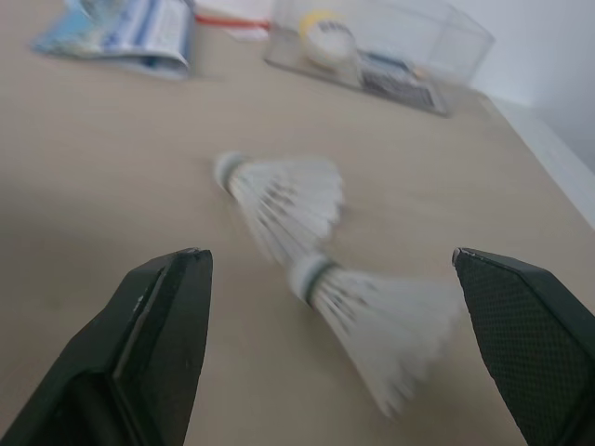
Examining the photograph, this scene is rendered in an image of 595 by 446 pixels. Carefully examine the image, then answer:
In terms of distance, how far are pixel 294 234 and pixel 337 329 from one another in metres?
0.064

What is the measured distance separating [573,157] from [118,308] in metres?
0.589

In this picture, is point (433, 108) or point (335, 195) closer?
point (335, 195)

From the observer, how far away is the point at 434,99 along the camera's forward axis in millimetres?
488

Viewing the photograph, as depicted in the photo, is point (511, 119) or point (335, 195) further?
point (511, 119)

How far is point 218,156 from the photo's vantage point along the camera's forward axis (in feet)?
0.867

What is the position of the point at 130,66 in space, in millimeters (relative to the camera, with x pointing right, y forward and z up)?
(-153, 333, 145)

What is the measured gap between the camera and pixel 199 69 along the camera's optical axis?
0.368 metres

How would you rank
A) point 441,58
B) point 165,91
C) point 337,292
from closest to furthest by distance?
1. point 337,292
2. point 165,91
3. point 441,58

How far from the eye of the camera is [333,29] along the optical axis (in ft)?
1.364

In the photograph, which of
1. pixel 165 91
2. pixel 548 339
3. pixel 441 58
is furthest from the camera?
pixel 441 58

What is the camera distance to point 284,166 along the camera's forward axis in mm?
214

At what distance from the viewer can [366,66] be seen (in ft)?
1.631

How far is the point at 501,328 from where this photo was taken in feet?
0.261

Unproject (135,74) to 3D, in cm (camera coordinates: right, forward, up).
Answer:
(-14.6, 32.6, 13.4)

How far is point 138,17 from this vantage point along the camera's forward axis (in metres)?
0.385

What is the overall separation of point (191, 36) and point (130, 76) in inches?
5.41

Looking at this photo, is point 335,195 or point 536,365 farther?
point 335,195

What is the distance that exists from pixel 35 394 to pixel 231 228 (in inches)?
6.46

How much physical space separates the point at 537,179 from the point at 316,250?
323 millimetres

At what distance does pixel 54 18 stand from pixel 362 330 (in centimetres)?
43.3

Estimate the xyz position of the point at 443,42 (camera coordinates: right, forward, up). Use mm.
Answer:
(218, 537, 270)

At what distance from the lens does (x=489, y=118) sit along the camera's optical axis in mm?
505
